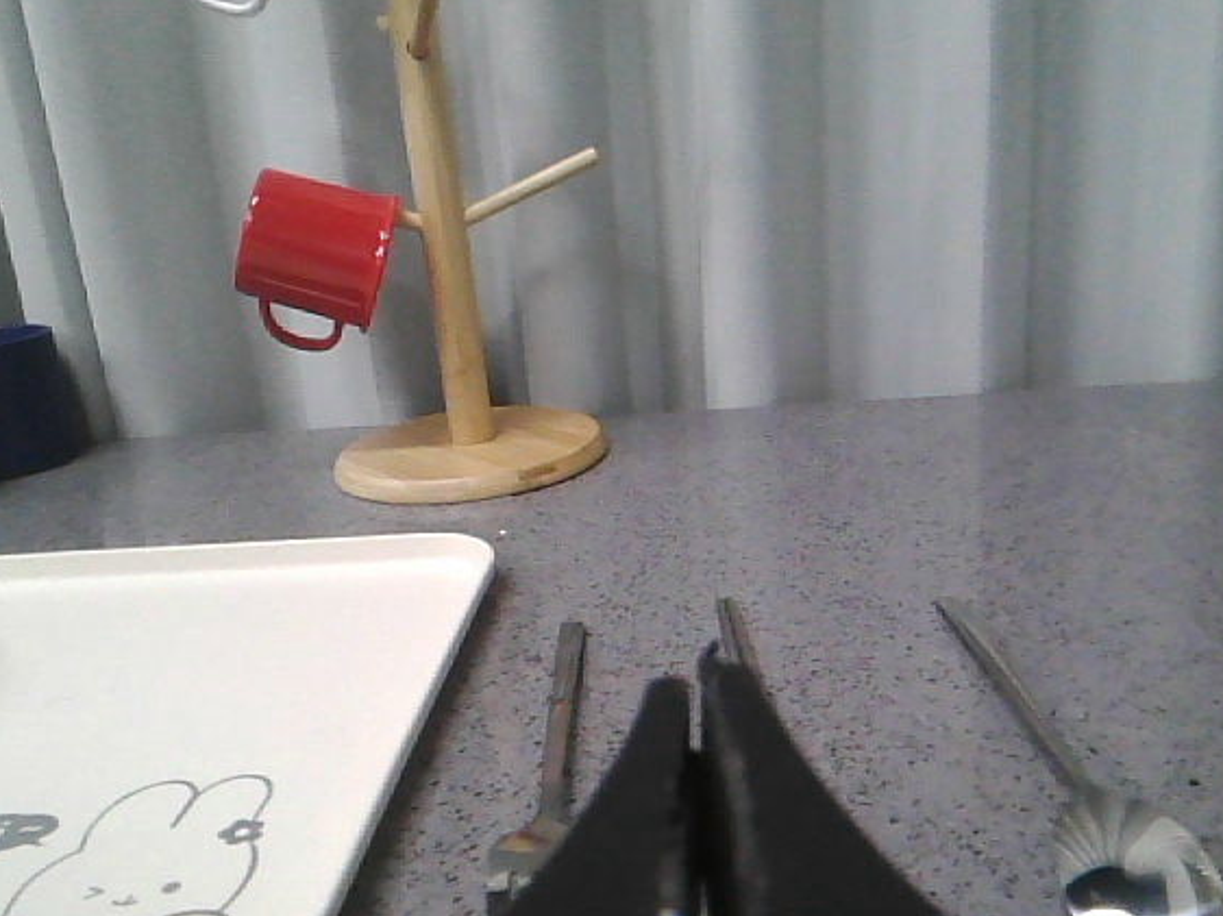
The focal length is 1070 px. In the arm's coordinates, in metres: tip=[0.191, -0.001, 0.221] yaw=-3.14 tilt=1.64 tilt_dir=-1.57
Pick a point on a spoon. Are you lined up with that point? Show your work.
Spoon: at (1141, 886)
Where the gripper would land if lowered straight down: below the image
Error right in the image ≈ 0.089 m
Error up in the image ≈ 0.106 m
Image right, in the arm's axes = (cos(yaw), sin(yaw)) = (cos(-3.14), sin(-3.14)) = (-1.000, -0.002)
Image up, in the arm's axes = (-sin(yaw), cos(yaw)) = (0.002, -1.000)
Move = error right * image right + error up * image up = 0.089 * (-1.000, -0.002) + 0.106 * (0.002, -1.000) = (-0.089, -0.106) m
New position = tip + move = (0.191, -0.001) + (-0.089, -0.106) = (0.102, -0.107) m
Length of the move = sqrt((-0.089)^2 + (-0.106)^2) = 0.138 m
Lined up (within 0.02 m)? 0.138 >= 0.02, so no
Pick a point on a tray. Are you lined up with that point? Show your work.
Tray: at (214, 706)
Where the gripper would land if lowered straight down: below the image
Error right in the image ≈ -0.174 m
Error up in the image ≈ 0.217 m
Image right, in the arm's axes = (cos(yaw), sin(yaw)) = (cos(-3.14), sin(-3.14)) = (-1.000, -0.002)
Image up, in the arm's axes = (-sin(yaw), cos(yaw)) = (0.002, -1.000)
Move = error right * image right + error up * image up = -0.174 * (-1.000, -0.002) + 0.217 * (0.002, -1.000) = (0.174, -0.217) m
New position = tip + move = (0.191, -0.001) + (0.174, -0.217) = (0.365, -0.218) m
Length of the move = sqrt(0.174^2 + (-0.217)^2) = 0.278 m
Lined up (within 0.02 m)? 0.278 >= 0.02, so no
